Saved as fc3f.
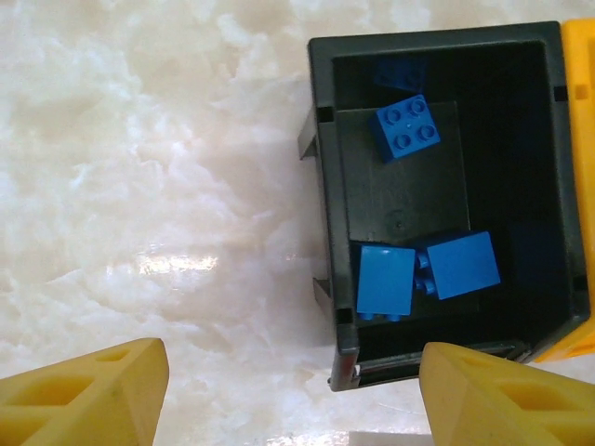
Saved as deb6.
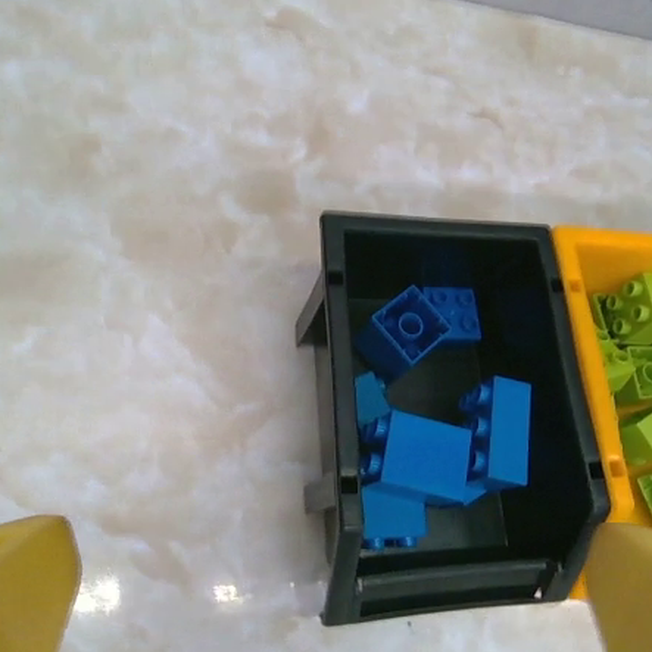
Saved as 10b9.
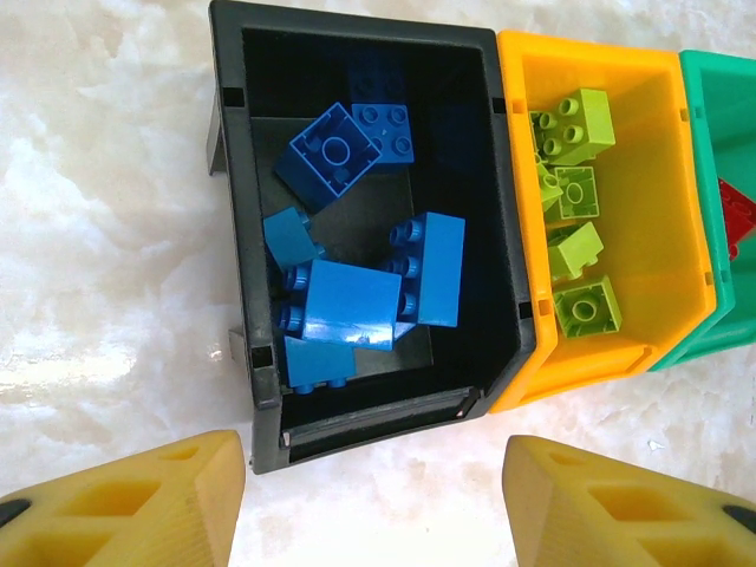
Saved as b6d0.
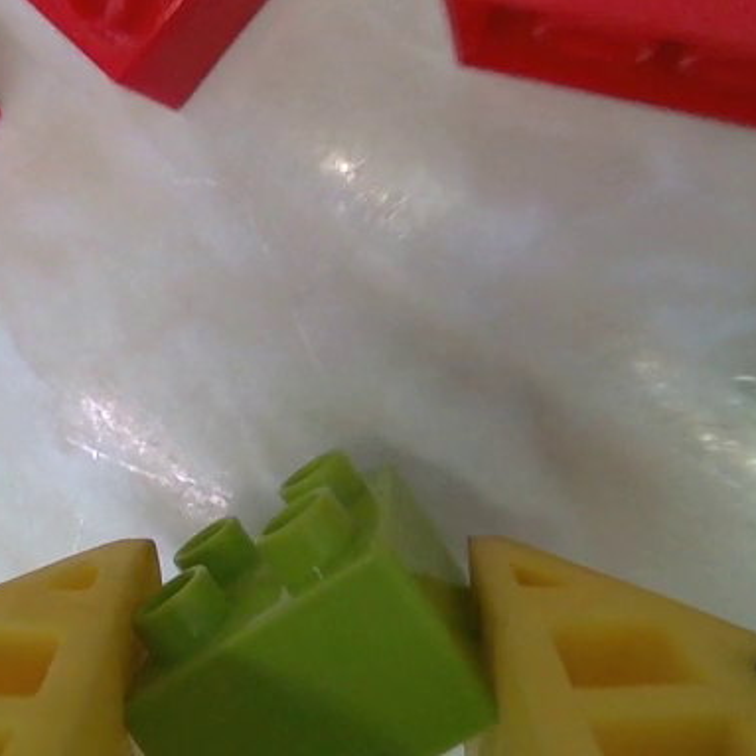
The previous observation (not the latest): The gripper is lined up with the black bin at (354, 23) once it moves 0.8 centimetres to the left and 8.6 centimetres up.
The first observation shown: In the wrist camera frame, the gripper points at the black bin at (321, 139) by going up.
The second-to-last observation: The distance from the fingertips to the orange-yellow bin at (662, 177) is 24.7 centimetres.
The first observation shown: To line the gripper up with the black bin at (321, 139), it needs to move 1.2 centimetres to the right.
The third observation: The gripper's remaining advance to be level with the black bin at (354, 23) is 13.6 centimetres.
